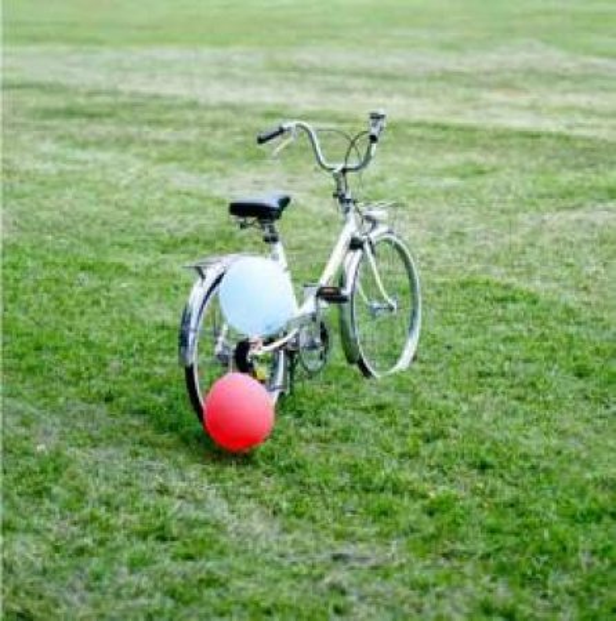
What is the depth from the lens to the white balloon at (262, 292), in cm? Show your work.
Opposite edges: (257, 256), (257, 338)
Actual size parallel to the image plane ≈ 29.2 cm
Size in the image = 338 - 256 = 82 px
Focal length ≈ 1380 px
Depth = focal length * actual size / size in the image = 1380 * 29.2 / 82 = 491.4 cm
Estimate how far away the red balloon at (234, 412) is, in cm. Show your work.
Opposite edges: (238, 372), (238, 453)
Actual size parallel to the image plane ≈ 28.1 cm
Size in the image = 453 - 372 = 81 px
Depth = focal length * actual size / size in the image = 1380 * 28.1 / 81 = 478.7 cm
